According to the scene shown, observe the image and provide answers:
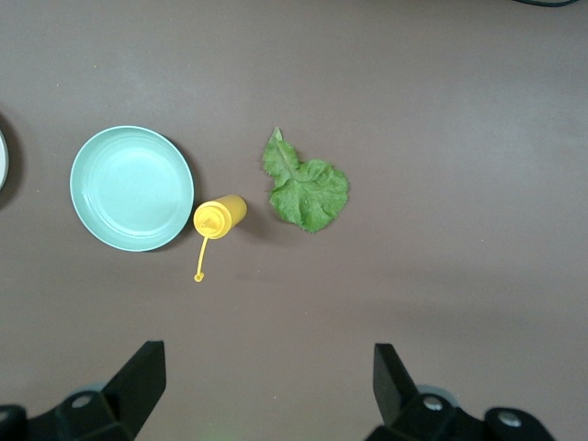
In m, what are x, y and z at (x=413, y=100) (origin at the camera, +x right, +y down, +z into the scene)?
(0.180, -0.186, 0.543)

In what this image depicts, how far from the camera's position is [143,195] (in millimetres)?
578

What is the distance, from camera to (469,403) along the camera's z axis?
0.625 meters

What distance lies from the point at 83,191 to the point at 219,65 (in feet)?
0.973

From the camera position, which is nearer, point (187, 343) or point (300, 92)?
point (300, 92)

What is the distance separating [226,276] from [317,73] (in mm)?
358

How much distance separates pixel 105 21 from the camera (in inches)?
21.27

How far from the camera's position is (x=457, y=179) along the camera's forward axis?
56.1 cm

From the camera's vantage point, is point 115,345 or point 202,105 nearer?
point 202,105

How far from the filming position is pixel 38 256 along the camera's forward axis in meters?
0.608

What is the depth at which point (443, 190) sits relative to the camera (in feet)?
1.853

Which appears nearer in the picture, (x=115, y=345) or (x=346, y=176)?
(x=346, y=176)

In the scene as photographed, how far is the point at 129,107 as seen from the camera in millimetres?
561

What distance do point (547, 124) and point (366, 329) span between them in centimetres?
43.3

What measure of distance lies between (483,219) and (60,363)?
0.779 m

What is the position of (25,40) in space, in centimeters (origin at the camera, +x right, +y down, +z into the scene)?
(-42.2, -28.2, 55.0)

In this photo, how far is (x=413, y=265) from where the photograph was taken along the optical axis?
58.7 cm

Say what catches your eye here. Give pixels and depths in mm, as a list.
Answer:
- plate (131, 186): 576 mm
- lettuce (306, 186): 560 mm
- bottle (218, 220): 431 mm
